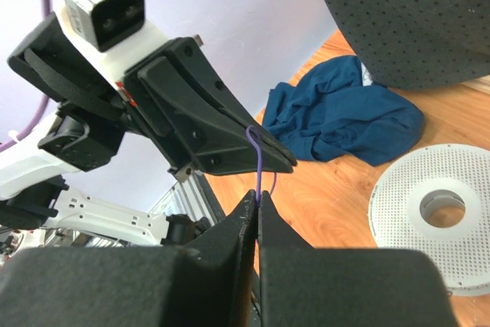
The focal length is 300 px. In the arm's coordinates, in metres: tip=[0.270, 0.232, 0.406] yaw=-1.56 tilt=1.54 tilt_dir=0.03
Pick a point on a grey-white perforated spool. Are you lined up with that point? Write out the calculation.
Grey-white perforated spool: at (448, 175)
Spot straight below the gripper: (421, 320)
Offset right in the picture ≈ 0.097 m
Offset up in the picture ≈ 0.162 m
Picture right, in the arm's axes = (cos(yaw), sin(yaw)) = (cos(-1.56), sin(-1.56)) = (0.011, -1.000)
Picture up, in the arm's axes = (-sin(yaw), cos(yaw)) = (1.000, 0.011)
Move = offset right · picture right + offset up · picture up = 0.097 · (0.011, -1.000) + 0.162 · (1.000, 0.011) = (0.163, -0.095) m
Goal = tip + move = (0.270, 0.232) + (0.163, -0.095) = (0.433, 0.137) m
Distance to move = √(0.163² + (-0.095)²) = 0.189 m
Lined up (within 0.02 m)? 0.189 ≥ 0.02, so no
